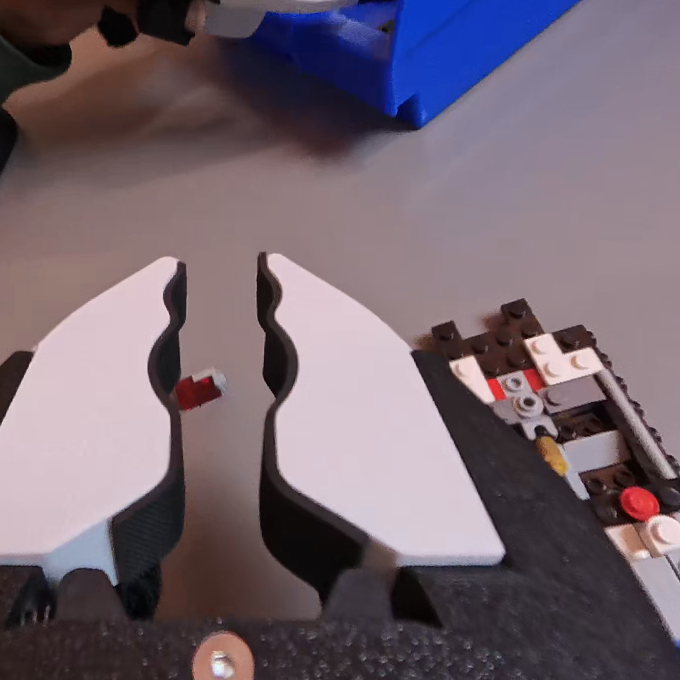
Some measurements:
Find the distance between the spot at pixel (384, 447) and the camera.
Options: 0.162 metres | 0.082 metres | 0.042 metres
0.082 metres
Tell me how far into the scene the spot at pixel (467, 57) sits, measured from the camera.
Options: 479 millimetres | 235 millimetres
235 millimetres
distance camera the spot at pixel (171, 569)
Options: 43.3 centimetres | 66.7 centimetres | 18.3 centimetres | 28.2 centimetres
18.3 centimetres
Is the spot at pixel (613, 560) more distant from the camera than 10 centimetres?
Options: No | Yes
No
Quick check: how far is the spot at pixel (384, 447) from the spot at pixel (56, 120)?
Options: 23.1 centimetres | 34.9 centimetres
34.9 centimetres
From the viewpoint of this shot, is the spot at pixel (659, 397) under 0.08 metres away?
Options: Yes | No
No
